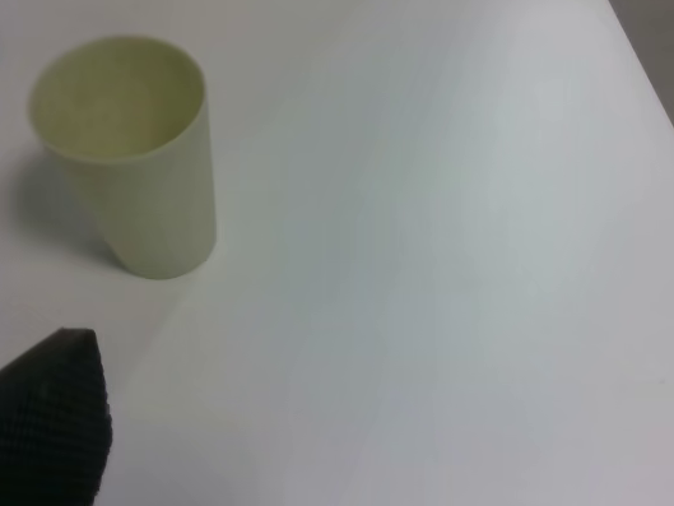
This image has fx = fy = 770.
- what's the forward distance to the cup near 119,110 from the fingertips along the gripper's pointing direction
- 24.7 cm
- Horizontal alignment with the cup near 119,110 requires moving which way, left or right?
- Left
